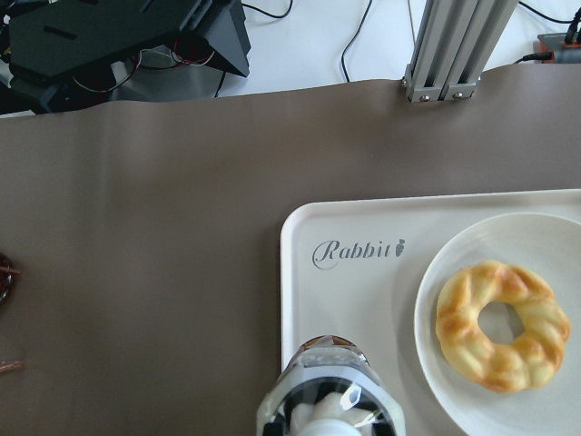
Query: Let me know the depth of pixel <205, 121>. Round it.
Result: 46 cm
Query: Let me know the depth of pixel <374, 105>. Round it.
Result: 44 cm
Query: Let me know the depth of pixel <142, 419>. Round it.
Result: 38 cm
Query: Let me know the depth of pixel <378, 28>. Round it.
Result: 59 cm
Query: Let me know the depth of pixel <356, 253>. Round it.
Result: 40 cm
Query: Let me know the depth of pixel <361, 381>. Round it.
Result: 17 cm
